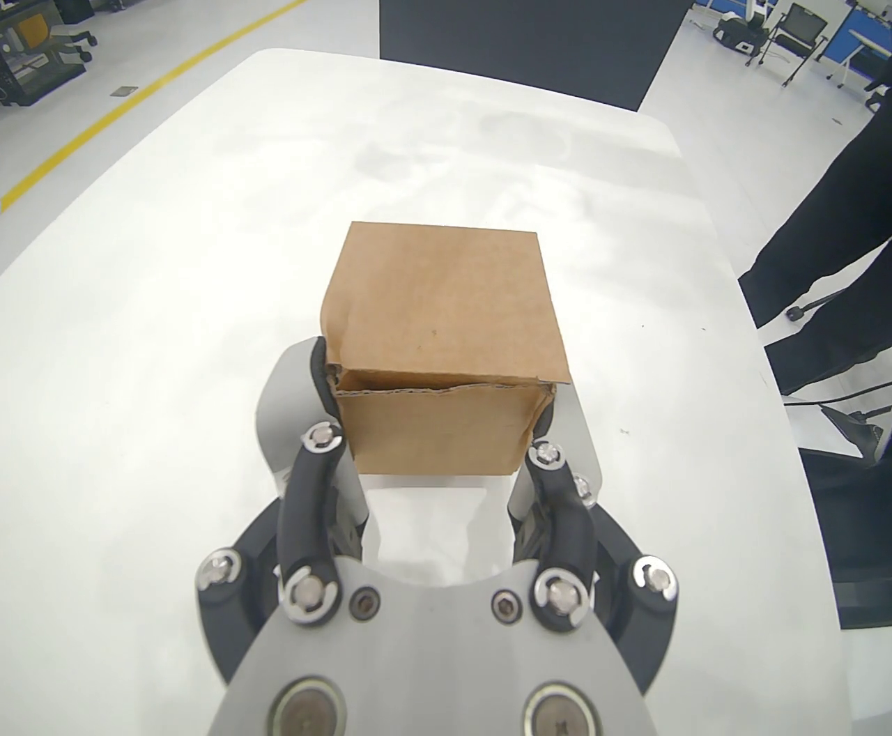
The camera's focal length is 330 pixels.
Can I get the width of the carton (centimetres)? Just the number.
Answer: 7.5
